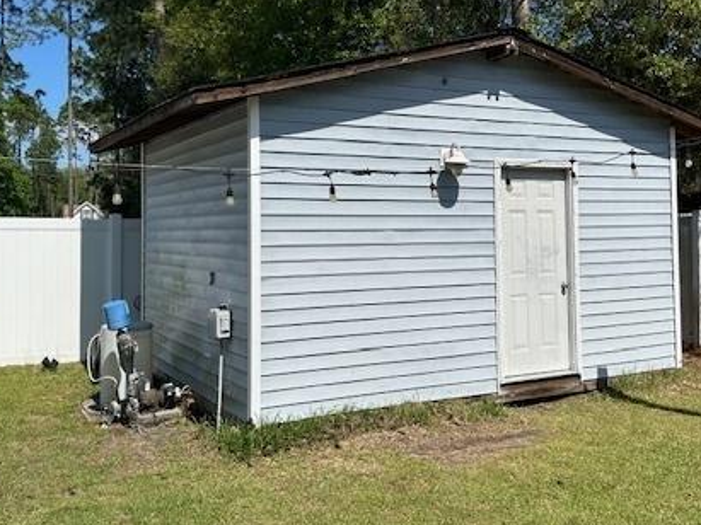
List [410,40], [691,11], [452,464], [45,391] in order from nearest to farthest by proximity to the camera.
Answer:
[452,464], [45,391], [691,11], [410,40]

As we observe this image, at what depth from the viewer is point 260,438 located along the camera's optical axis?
5.92m

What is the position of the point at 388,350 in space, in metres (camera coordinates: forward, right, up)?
(6.68, 0.32, -0.74)

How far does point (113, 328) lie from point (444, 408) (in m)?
3.01

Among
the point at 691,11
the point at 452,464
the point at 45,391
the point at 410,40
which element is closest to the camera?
the point at 452,464

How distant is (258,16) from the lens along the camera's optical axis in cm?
1667

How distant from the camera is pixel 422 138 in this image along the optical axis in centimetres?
681

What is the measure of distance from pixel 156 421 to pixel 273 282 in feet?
5.64

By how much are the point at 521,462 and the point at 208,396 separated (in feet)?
9.34

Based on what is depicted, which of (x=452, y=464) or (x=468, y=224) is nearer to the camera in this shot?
(x=452, y=464)

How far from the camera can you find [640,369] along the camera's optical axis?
8.09m

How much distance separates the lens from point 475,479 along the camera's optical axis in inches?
208

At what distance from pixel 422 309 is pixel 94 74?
907 inches

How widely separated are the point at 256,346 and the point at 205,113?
2279 millimetres

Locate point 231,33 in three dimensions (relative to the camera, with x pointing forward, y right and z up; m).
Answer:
(17.00, -2.64, 5.08)

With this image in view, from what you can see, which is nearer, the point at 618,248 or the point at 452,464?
the point at 452,464

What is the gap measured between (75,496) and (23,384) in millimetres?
3980

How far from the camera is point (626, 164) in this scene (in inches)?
313

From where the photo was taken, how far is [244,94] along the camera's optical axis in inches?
230

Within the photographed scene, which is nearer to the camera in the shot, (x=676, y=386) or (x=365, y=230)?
(x=365, y=230)

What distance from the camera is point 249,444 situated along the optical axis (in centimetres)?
588

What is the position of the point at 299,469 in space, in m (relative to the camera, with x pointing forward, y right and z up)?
(5.56, -0.36, -1.44)

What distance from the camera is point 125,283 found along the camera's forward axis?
34.2ft
